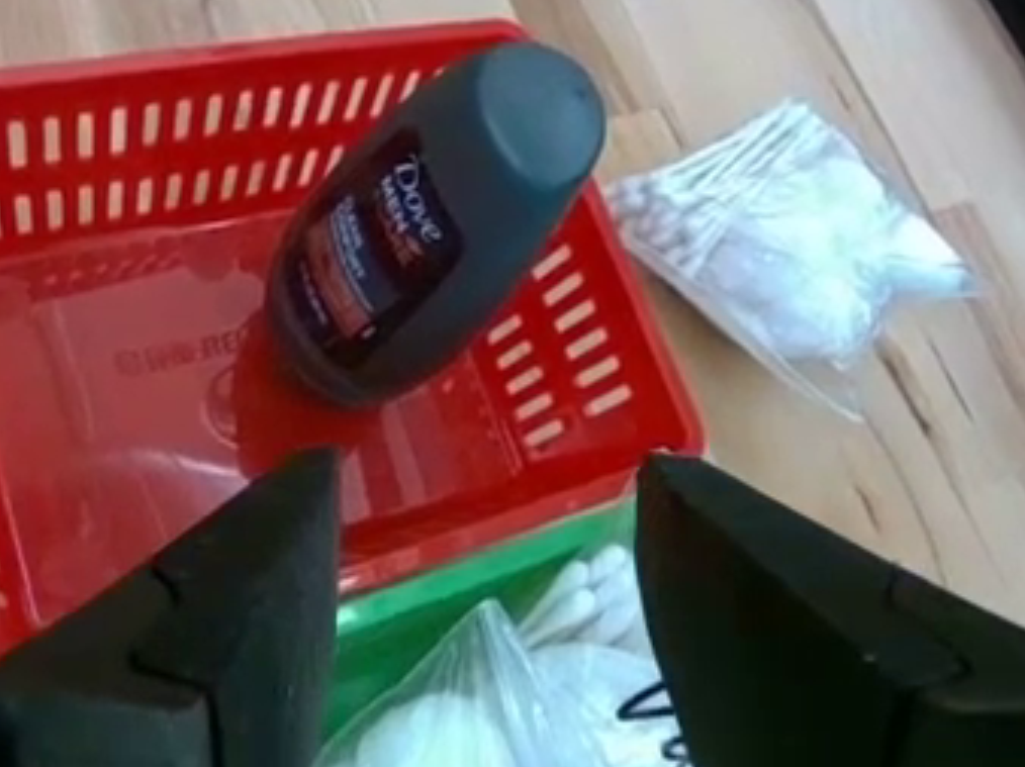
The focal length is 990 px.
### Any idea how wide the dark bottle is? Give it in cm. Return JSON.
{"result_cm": 3.9}

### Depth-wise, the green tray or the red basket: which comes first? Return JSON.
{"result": "green tray"}

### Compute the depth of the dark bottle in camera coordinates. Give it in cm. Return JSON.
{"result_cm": 17.0}

